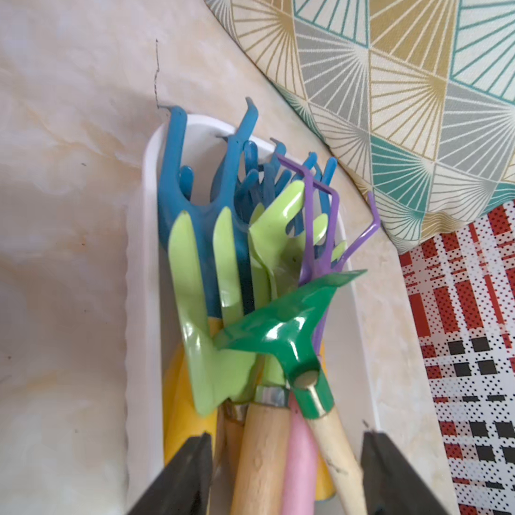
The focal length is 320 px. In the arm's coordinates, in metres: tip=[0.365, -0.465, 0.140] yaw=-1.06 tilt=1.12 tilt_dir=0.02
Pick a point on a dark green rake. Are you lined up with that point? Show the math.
Dark green rake: at (284, 330)
Where the gripper would land if lowered vertically: (166, 444)
Gap right in the picture ≈ 0.024 m
Gap up in the picture ≈ 0.045 m
Picture right, in the arm's axes = (cos(yaw), sin(yaw)) = (cos(-1.06), sin(-1.06)) = (0.489, -0.872)
Picture up, in the arm's axes = (-sin(yaw), cos(yaw)) = (0.872, 0.489)
Move = gap right × picture right + gap up × picture up = 0.024 × (0.489, -0.872) + 0.045 × (0.872, 0.489) = (0.051, 0.001) m
Target = tip + move = (0.365, -0.465) + (0.051, 0.001) = (0.416, -0.464) m
Length of the move = √(0.051² + 0.001²) = 0.051 m
Lined up (within 0.02 m)? 0.051 ≥ 0.02, so no
